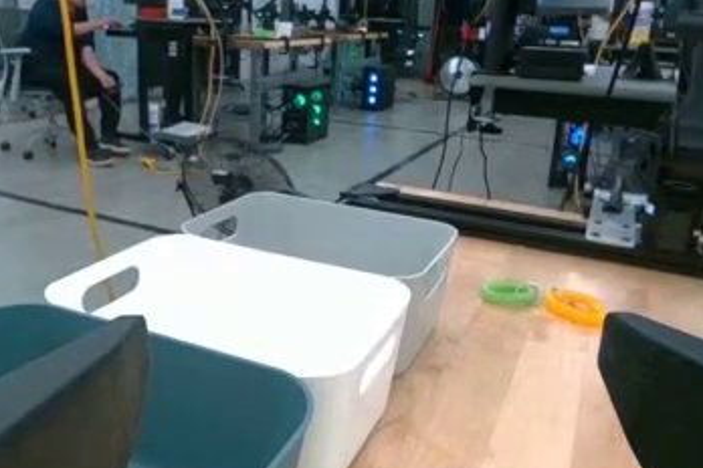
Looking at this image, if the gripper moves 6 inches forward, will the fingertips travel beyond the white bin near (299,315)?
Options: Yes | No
No
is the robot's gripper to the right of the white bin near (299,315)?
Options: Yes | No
Yes
